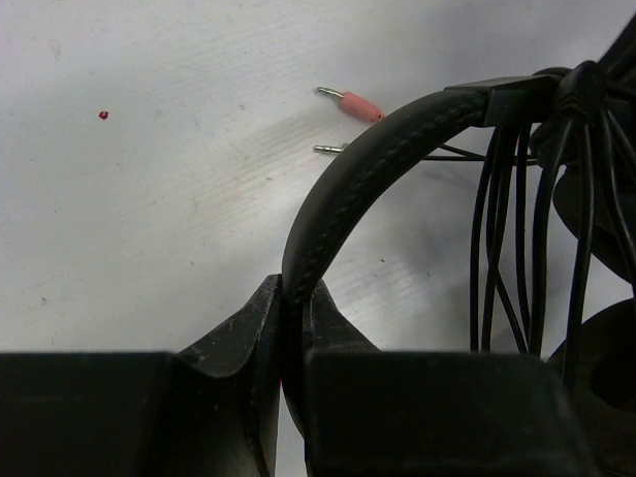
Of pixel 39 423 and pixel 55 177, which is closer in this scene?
pixel 39 423

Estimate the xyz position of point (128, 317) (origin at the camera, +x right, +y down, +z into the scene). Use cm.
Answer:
(-9.0, 3.7, 18.9)

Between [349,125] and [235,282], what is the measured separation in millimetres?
99

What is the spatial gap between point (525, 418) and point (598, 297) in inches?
10.35

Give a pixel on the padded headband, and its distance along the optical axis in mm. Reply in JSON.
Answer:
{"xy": [366, 145], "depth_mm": 109}

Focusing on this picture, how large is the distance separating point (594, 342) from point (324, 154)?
145 millimetres

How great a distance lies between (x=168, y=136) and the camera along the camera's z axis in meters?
0.193

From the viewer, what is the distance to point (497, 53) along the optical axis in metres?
0.230

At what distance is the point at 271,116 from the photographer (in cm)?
20.4

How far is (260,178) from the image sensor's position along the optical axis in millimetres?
202

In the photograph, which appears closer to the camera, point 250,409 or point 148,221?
point 250,409

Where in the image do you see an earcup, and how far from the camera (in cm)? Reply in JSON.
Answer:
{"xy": [608, 392], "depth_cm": 16.1}

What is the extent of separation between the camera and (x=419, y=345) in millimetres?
219

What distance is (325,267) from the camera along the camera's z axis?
11.6 centimetres

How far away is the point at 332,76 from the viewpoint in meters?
0.211

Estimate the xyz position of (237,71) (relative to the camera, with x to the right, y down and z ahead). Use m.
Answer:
(-0.040, -0.083, 0.200)

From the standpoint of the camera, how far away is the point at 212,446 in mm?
54

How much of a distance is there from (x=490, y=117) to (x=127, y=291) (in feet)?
0.552
